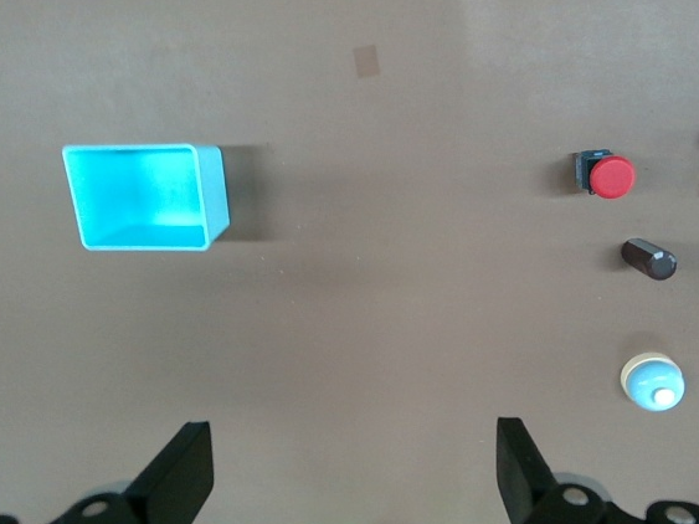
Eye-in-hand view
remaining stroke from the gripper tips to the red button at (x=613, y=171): 10.9 in
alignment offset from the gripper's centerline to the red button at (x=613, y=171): right 8.4 in / up 4.2 in
